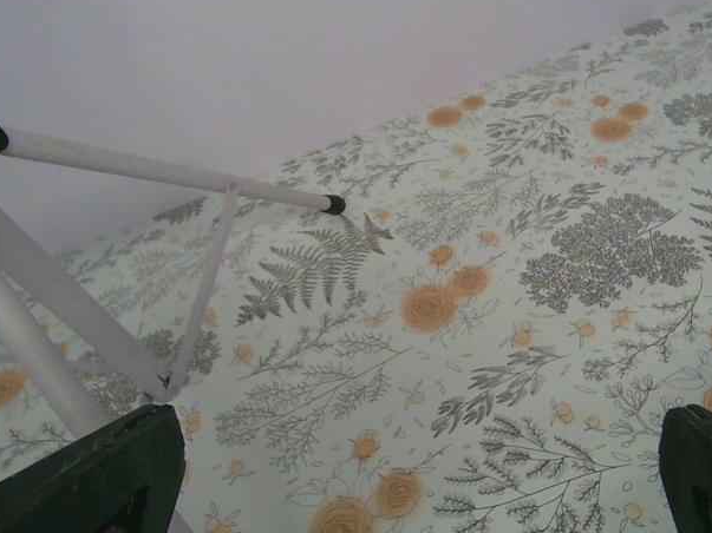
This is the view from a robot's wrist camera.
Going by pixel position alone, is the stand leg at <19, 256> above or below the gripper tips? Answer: Above.
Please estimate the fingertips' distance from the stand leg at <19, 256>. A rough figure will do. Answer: Approximately 0.24 m.
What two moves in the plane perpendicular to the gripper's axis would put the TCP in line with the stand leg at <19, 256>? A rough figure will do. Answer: Left by 0.19 m, down by 0.03 m.
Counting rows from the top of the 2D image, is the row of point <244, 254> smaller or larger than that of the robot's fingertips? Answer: Smaller.
